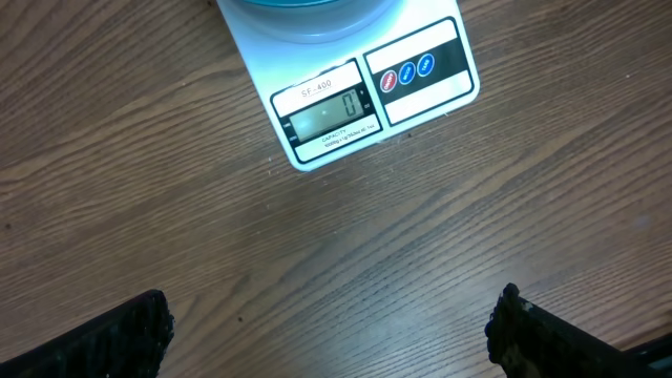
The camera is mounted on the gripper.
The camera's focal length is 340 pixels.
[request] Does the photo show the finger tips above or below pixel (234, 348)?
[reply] Above
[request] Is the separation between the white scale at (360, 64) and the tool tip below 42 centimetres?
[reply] Yep
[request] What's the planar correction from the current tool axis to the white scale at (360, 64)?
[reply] Right by 1.7 centimetres, then up by 4.6 centimetres
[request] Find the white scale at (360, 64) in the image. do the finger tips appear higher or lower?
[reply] Lower
